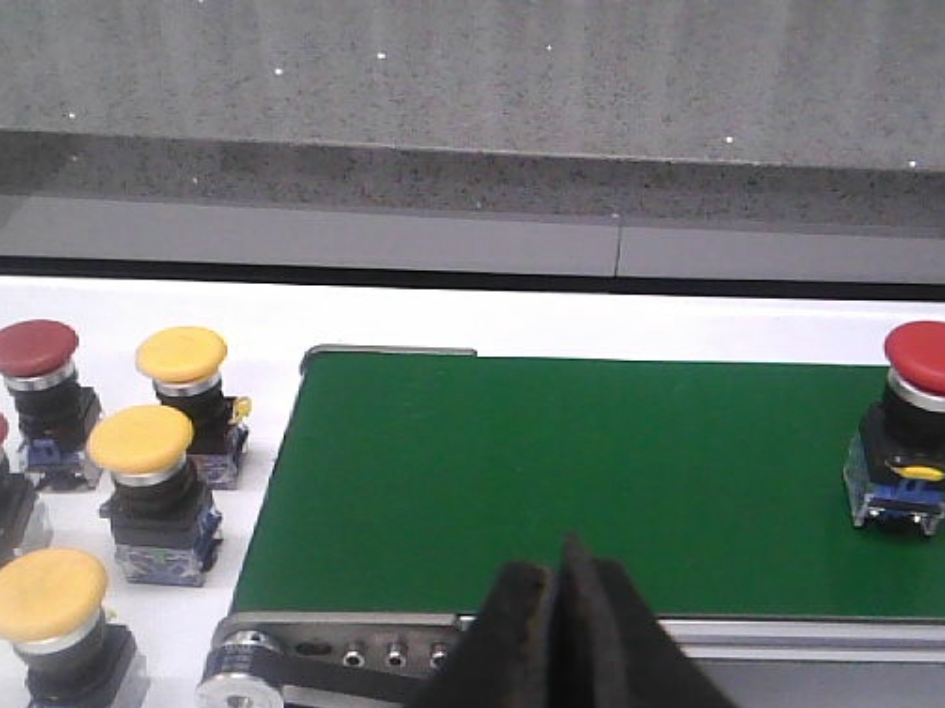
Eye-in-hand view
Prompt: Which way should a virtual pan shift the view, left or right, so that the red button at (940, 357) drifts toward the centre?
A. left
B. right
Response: B

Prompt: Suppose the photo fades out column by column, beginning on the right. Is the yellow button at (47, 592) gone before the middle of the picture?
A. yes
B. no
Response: B

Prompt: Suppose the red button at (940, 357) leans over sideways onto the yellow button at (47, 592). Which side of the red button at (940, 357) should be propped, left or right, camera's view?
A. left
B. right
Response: A

